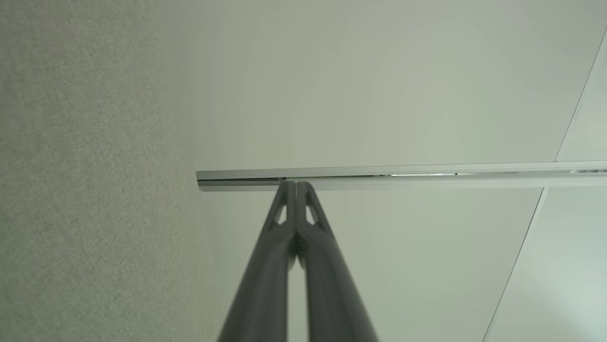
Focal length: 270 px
Question: Quick one: the spot at (550, 245) or the spot at (170, 97), which is farther out from the camera?
A. the spot at (170, 97)
B. the spot at (550, 245)
Answer: B.

Question: How far does the spot at (256, 36) lie from the point of view of this shot?
A. 234.4 cm
B. 60.1 cm
C. 118.7 cm
Answer: B.

Question: From the spot at (550, 245), how far is the spot at (57, 74)?
A. 174.9 cm
B. 119.1 cm
C. 81.2 cm
D. 256.6 cm
Answer: B.

